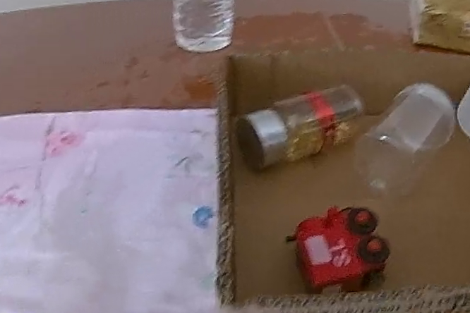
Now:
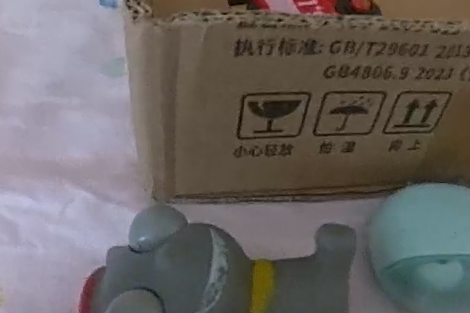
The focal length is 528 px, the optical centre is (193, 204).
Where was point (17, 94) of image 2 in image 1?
[139, 302]
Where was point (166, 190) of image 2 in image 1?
out of view
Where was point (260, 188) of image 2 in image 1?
out of view
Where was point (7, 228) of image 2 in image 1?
out of view
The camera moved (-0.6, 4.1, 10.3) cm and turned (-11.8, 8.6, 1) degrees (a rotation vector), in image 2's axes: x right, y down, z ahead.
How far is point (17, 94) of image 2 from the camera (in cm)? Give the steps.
In image 1: (139, 302)
Lens distortion: too large to triangulate
Depth ≈ 20.6 cm
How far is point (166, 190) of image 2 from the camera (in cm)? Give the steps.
In image 1: out of view, so can't triangulate
Depth ≈ 17.2 cm
